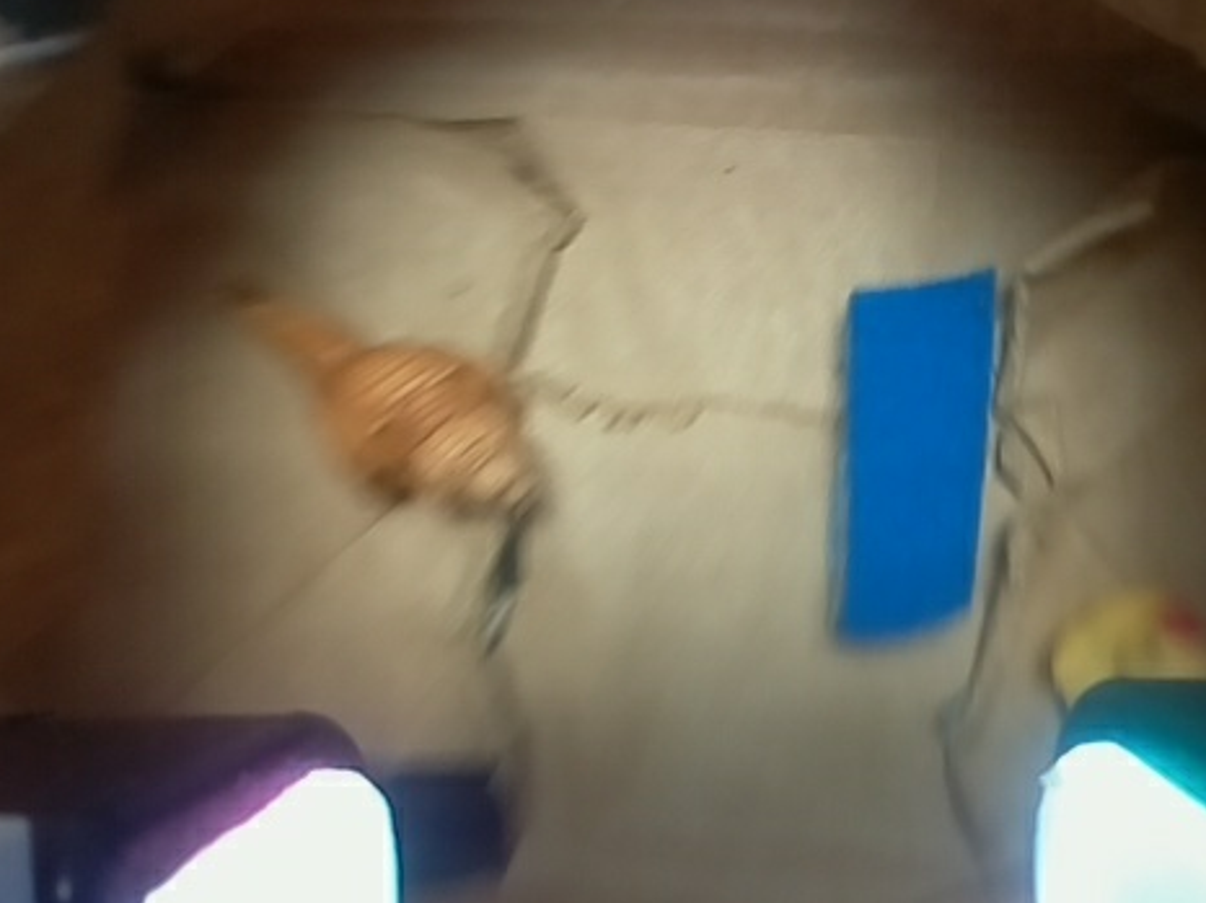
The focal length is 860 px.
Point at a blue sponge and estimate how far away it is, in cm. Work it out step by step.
Pixel: (920, 459)
Opposite edges: (907, 638), (927, 284)
Apparent size = sqrt((927 - 907)**2 + (638 - 284)**2) = 355 px
Real size ~ 7.1 cm
Depth = focal length * real size / apparent size = 860 * 7.1 / 355 = 17.2 cm
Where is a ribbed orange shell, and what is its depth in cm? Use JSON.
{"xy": [425, 425], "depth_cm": 16.1}
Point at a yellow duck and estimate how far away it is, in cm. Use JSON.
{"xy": [1134, 645], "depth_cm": 16.2}
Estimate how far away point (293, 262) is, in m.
0.182
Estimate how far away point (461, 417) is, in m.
0.161
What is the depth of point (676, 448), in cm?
17.9
